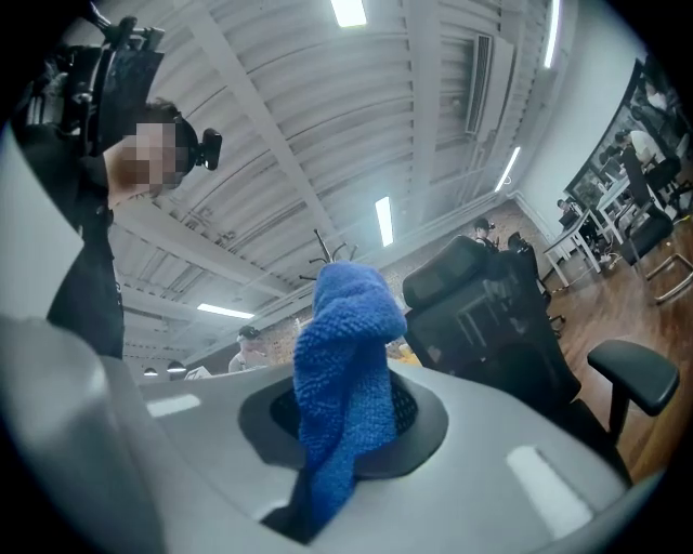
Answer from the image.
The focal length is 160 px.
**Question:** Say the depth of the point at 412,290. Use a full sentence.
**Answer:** As far as I can tell, the point at 412,290 is 0.64 m from the camera.

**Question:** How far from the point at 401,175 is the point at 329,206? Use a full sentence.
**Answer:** In the real scene, the point at 329,206 and the point at 401,175 are separated by 1.24 m, point to point.

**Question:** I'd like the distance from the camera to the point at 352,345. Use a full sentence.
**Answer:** The point at 352,345 lies at roughly 0.07 m from the camera.

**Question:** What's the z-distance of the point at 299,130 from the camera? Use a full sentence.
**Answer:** Measured from the camera, the point at 299,130 is 1.31 m away.

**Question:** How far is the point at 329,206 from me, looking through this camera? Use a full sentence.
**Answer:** Seen from the camera, the point at 329,206 lies at a depth of 2.33 m.

